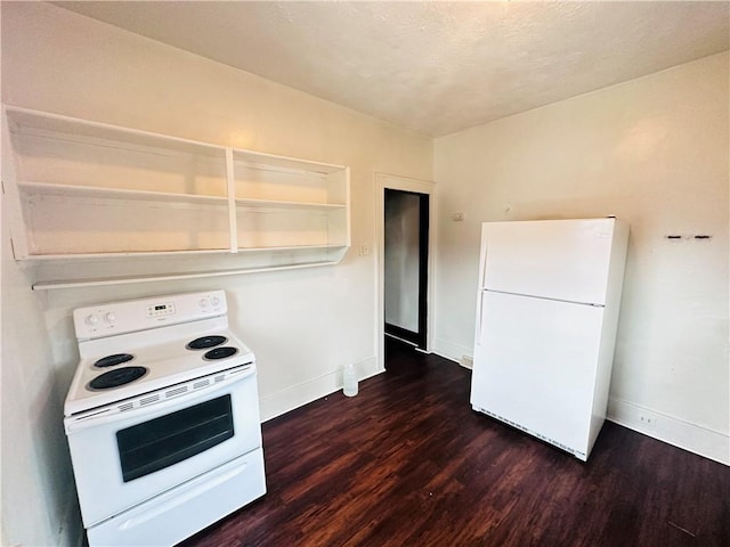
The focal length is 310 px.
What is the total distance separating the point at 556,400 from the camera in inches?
82.8

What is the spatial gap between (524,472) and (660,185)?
86.3 inches

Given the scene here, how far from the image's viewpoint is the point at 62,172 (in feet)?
5.16

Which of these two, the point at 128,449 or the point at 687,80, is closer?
the point at 128,449

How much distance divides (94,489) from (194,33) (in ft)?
7.51

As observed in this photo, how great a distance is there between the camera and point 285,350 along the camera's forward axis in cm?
254

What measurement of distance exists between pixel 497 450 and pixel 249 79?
315cm

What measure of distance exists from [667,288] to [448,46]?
7.37ft

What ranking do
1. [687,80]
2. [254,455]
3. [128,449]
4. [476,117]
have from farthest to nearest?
[476,117] → [687,80] → [254,455] → [128,449]

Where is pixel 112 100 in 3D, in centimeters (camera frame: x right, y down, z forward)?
(-139, -95, 168)

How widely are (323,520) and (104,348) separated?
1.52 meters

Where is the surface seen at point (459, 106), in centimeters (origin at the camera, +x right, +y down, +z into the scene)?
(83, -147, 268)

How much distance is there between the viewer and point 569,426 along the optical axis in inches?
80.7

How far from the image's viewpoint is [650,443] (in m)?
2.22

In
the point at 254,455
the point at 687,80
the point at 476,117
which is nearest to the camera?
the point at 254,455

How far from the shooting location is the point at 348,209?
246 centimetres

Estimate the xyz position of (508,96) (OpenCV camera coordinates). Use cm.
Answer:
(117, -145, 249)

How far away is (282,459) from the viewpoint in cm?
207

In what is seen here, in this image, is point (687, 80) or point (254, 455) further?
point (687, 80)

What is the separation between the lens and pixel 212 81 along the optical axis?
6.56ft

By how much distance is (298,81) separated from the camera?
2.25 metres

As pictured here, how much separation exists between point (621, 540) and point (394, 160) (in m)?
3.15

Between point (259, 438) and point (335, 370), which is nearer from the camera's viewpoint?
point (259, 438)
